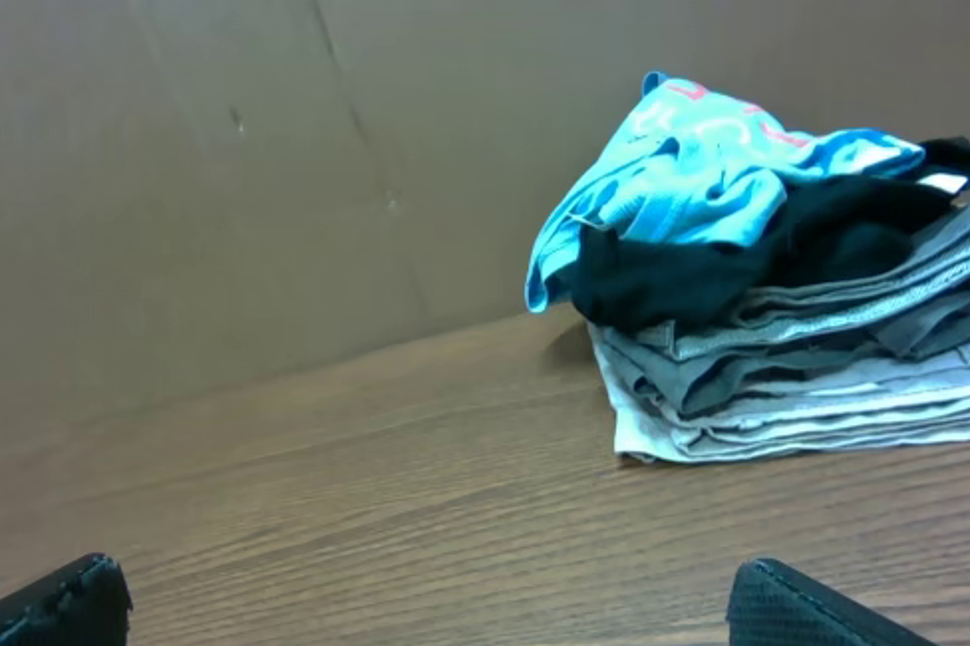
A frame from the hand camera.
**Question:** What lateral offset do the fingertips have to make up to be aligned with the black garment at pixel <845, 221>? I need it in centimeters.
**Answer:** Just about 22.0 centimeters right.

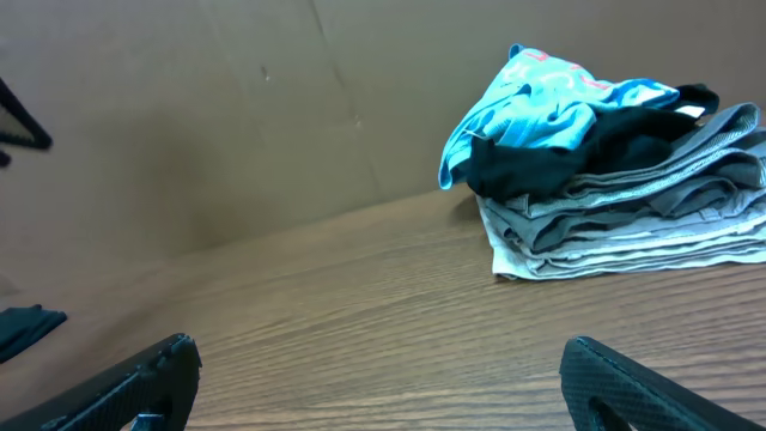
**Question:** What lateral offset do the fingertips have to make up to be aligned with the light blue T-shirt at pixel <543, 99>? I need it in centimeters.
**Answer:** Just about 15.1 centimeters right.

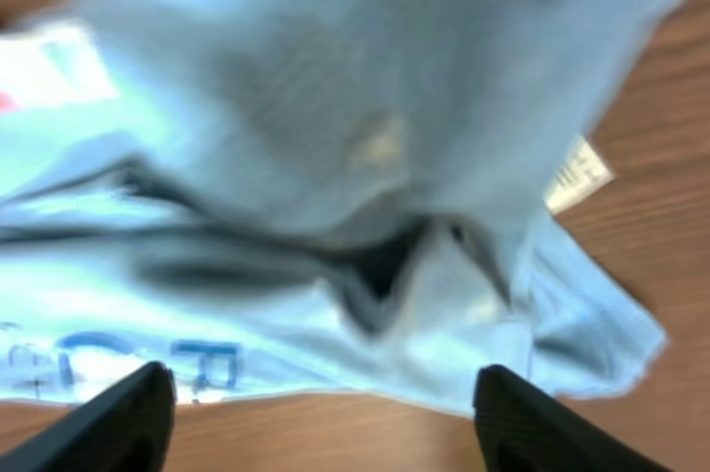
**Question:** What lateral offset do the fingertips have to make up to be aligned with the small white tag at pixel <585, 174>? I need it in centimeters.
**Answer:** Just about 9.2 centimeters right.

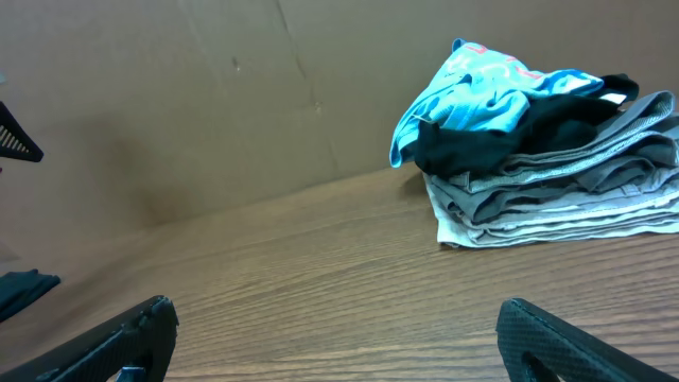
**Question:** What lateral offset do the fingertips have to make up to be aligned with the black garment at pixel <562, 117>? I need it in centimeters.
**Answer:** Just about 22.2 centimeters right.

